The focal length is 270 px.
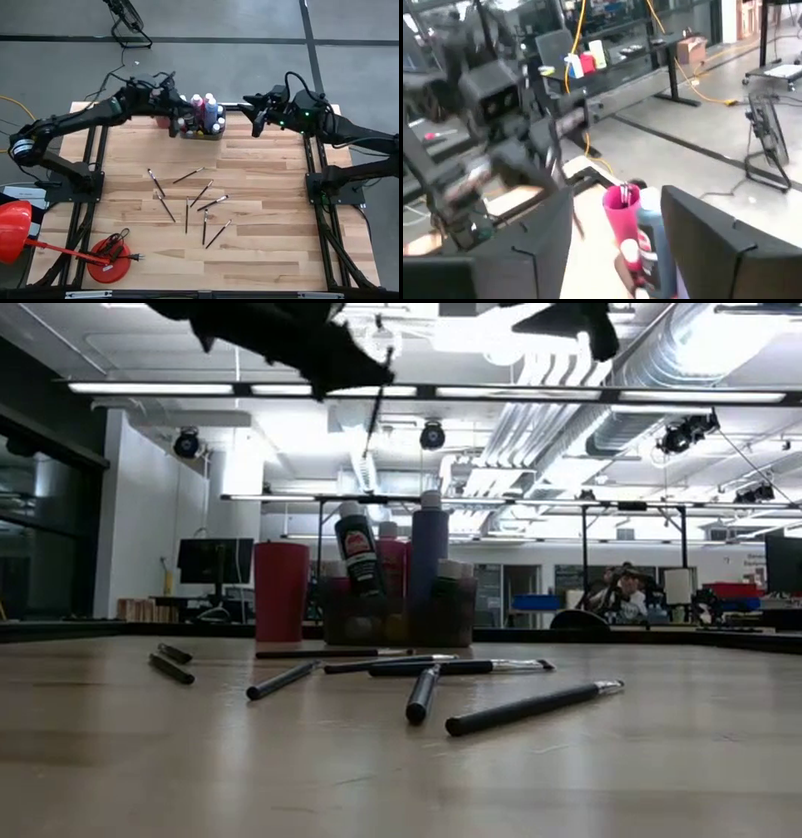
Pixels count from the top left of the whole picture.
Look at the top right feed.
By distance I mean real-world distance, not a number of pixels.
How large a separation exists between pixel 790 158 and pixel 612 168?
4.405 ft

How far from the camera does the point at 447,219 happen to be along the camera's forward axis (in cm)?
57.5

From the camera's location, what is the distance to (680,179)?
205.9cm

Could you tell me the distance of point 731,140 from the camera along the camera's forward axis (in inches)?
92.43

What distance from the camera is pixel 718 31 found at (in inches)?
186.30

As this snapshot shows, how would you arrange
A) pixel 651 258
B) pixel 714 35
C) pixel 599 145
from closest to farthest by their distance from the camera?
pixel 651 258 → pixel 599 145 → pixel 714 35

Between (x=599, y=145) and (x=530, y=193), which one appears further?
(x=599, y=145)

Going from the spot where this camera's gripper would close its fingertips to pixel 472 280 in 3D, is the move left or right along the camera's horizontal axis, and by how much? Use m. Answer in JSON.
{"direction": "left", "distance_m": 0.025}

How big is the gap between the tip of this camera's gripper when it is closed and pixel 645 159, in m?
2.312

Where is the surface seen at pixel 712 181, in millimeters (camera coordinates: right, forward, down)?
(785, 1948, 228)

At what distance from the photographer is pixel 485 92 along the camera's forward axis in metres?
0.248

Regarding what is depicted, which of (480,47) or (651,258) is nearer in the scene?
(480,47)

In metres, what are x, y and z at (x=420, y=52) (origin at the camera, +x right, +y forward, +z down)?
(-0.643, 0.931, -0.341)

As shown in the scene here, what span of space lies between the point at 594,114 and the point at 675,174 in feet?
5.512

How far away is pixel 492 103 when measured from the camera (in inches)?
10.25

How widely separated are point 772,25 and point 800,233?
3877 mm

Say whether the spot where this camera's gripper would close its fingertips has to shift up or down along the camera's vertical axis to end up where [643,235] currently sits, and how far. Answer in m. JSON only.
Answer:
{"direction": "down", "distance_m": 0.108}

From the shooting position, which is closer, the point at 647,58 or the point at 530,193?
the point at 530,193

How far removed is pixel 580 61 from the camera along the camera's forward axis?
7.538 ft

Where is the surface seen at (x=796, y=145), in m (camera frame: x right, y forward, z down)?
(1.482, 2.097, -0.029)

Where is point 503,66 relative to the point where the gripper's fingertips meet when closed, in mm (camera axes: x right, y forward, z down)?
(-106, 153, -101)

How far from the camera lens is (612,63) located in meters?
2.397

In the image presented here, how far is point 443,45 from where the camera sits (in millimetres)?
280

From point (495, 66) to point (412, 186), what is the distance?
33.89 inches

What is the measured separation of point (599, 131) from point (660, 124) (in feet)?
2.262

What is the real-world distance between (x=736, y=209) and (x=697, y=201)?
5.946 feet

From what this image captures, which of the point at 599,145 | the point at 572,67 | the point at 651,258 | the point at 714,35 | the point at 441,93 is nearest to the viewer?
the point at 441,93
